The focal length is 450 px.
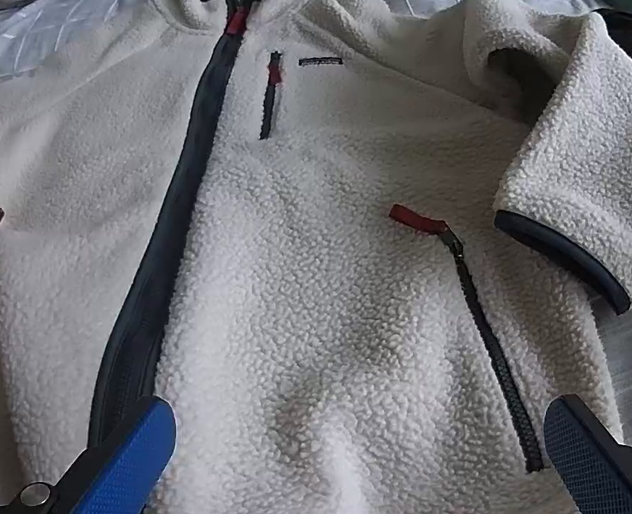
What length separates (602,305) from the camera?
0.789 feet

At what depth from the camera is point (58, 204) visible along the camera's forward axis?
327 mm

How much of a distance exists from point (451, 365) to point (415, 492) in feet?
0.243

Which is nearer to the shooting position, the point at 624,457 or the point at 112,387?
the point at 624,457

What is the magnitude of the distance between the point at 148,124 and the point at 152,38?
170 mm

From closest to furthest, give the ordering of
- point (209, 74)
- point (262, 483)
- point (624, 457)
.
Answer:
1. point (624, 457)
2. point (262, 483)
3. point (209, 74)

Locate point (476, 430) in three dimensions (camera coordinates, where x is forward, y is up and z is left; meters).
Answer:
(0.212, -0.092, -0.084)

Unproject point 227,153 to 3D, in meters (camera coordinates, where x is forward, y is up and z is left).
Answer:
(0.336, 0.080, 0.069)

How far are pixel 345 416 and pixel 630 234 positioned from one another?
21.0 centimetres

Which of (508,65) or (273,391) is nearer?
(273,391)

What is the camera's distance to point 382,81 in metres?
0.396

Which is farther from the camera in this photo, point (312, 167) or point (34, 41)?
point (34, 41)

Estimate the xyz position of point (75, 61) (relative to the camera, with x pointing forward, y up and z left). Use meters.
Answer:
(0.444, 0.233, 0.294)

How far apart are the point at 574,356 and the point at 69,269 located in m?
0.335

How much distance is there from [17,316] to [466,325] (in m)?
0.297

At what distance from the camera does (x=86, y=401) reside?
0.736 ft

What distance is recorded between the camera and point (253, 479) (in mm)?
200

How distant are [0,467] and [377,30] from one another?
518mm

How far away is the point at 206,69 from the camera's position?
411mm

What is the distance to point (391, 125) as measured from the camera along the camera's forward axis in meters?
0.350

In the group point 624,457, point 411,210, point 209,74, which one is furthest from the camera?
point 209,74

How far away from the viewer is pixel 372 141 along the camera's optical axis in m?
0.340

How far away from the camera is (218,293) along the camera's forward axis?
26.1 cm
